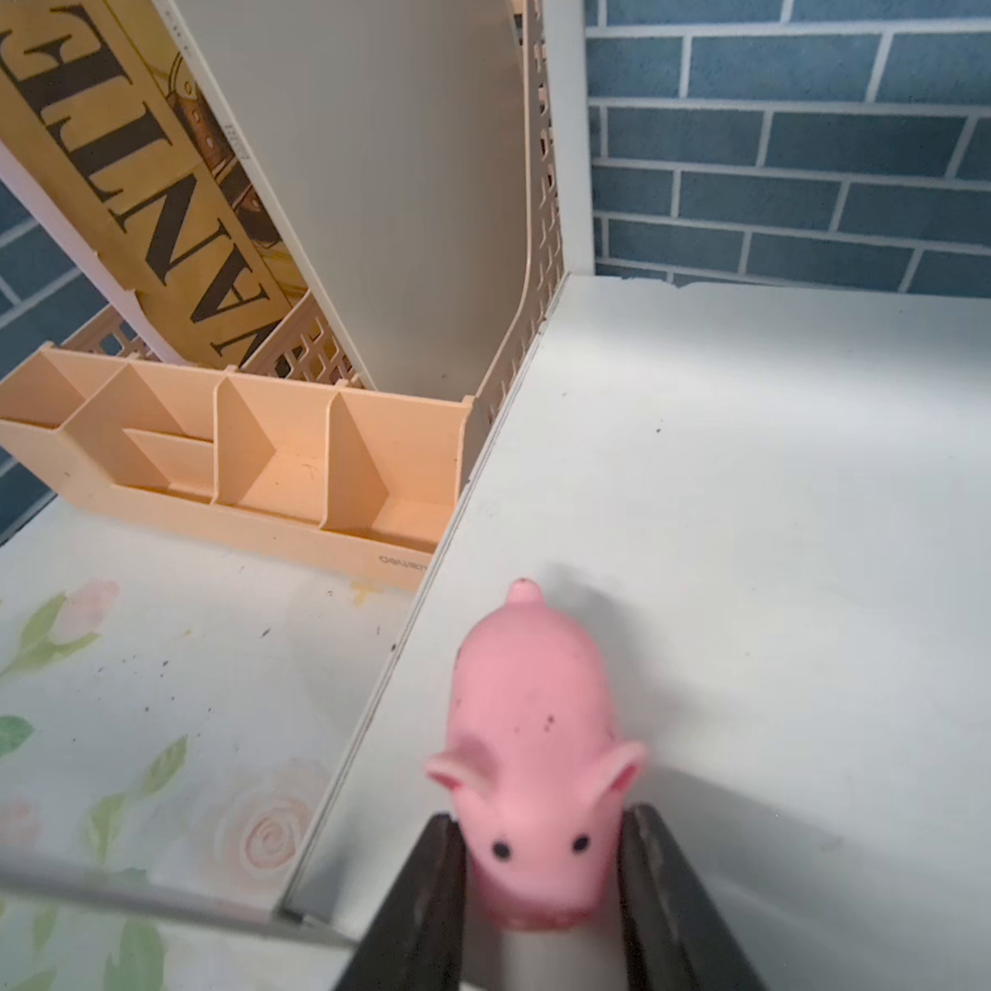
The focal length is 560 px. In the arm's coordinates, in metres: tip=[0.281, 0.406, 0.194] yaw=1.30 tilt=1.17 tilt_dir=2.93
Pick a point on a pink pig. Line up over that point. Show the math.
Pink pig: pixel (530, 712)
Going straight down, the gripper lands at: (530, 830)
Offset right in the image ~ 0.004 m
Offset up in the image ~ 0.009 m
Image right, in the arm's axes = (cos(yaw), sin(yaw)) = (cos(1.30), sin(1.30)) = (0.267, 0.964)
Image up, in the arm's axes = (-sin(yaw), cos(yaw)) = (-0.964, 0.267)
Move = offset right * image right + offset up * image up = 0.004 * (0.267, 0.964) + 0.009 * (-0.964, 0.267) = (-0.008, 0.006) m
Target = tip + move = (0.281, 0.406) + (-0.008, 0.006) = (0.273, 0.412) m
Length of the move = sqrt((-0.008)**2 + 0.006**2) = 0.010 m
Lined up before the move (within 0.02 m)? 0.010 < 0.02, so yes
